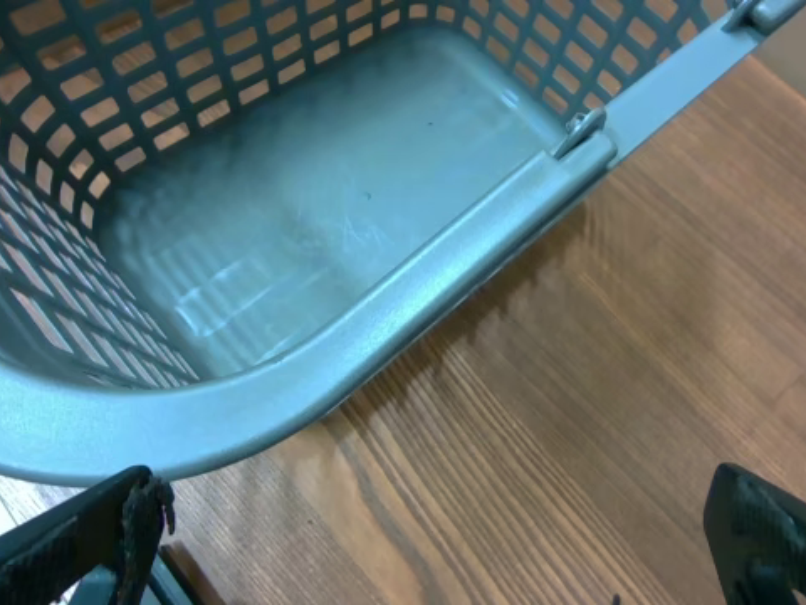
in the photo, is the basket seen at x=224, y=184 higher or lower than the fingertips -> Higher.
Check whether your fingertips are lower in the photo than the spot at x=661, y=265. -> Yes.
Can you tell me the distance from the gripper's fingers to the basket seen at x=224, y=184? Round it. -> Approximately 39 centimeters.
